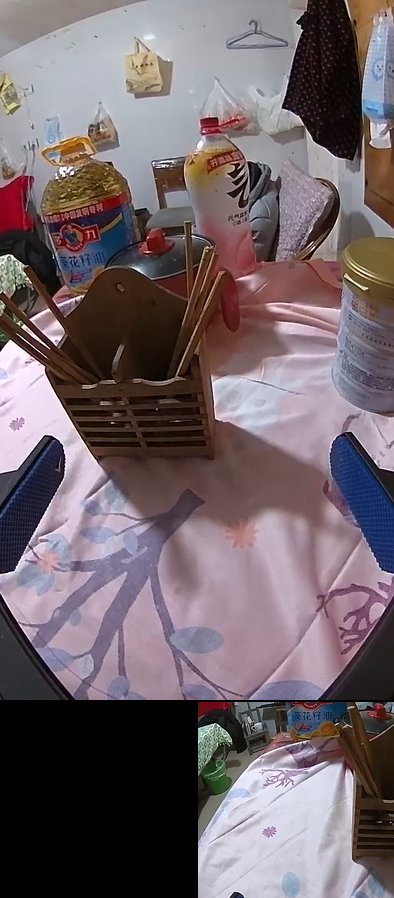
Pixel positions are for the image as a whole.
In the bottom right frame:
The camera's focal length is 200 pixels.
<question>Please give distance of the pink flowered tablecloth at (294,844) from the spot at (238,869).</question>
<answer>10 cm</answer>
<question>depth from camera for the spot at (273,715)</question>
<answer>246 cm</answer>
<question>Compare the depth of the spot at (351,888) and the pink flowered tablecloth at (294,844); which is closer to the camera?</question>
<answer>the spot at (351,888)</answer>
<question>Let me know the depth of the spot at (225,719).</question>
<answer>213 cm</answer>
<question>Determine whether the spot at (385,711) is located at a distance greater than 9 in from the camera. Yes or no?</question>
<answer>yes</answer>
